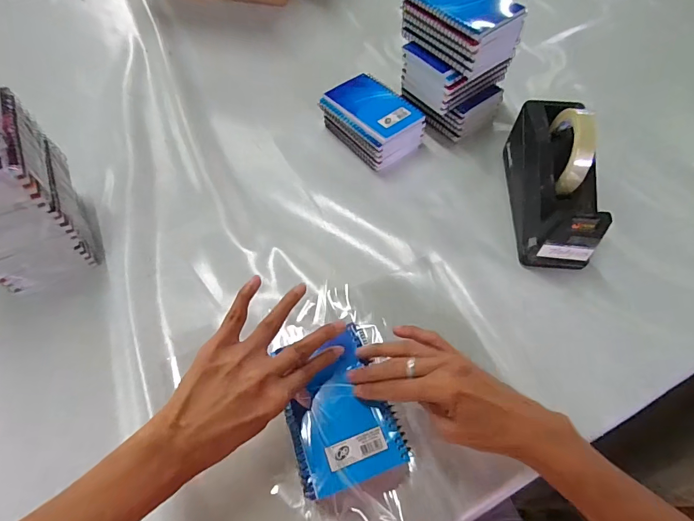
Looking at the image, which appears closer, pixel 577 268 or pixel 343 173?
pixel 577 268

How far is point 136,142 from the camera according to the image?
1.996 feet

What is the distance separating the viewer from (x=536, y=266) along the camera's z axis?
0.479 metres

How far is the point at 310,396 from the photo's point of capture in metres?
0.345

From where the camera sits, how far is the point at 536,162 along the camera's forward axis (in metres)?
0.476

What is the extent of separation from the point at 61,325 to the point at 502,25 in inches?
24.92

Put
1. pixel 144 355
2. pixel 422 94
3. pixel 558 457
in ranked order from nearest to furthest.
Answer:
pixel 558 457 → pixel 144 355 → pixel 422 94

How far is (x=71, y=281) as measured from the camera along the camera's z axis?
479 mm

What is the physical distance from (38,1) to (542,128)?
3.267ft

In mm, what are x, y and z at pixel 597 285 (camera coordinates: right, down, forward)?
(305, 31, 480)

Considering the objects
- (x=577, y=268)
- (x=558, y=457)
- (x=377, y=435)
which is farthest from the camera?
(x=577, y=268)

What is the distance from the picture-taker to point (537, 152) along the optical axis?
474mm

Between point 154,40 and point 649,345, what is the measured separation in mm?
924

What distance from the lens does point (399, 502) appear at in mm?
359

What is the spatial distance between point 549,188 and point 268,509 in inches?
17.60

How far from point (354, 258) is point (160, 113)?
1.308 ft

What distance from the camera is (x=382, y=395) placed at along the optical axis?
32.7cm

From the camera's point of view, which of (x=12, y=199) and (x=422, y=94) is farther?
(x=422, y=94)

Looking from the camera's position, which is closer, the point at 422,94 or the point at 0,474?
the point at 0,474

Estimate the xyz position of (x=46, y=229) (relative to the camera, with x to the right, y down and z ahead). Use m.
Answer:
(-0.313, -0.033, 0.410)

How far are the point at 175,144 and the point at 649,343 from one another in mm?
661

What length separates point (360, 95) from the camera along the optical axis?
58.2cm

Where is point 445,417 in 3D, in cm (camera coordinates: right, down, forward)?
(7.6, 12.0, 30.3)
